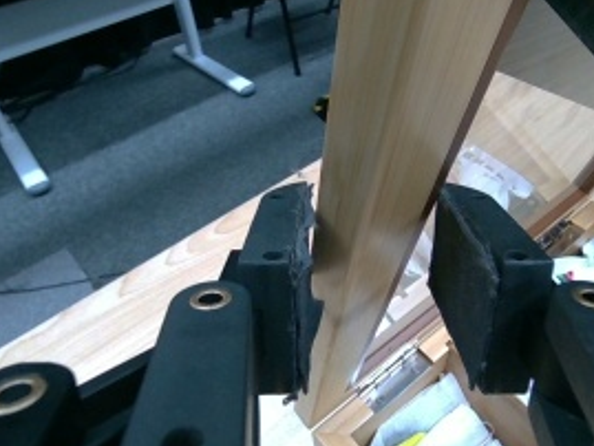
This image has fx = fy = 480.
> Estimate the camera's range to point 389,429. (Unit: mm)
227 mm
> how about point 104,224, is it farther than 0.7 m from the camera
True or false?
True
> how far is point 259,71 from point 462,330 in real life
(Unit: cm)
198.8 cm
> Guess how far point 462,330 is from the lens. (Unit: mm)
91 mm
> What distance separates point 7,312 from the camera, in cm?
123.1 cm
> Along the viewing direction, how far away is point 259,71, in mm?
1968 mm
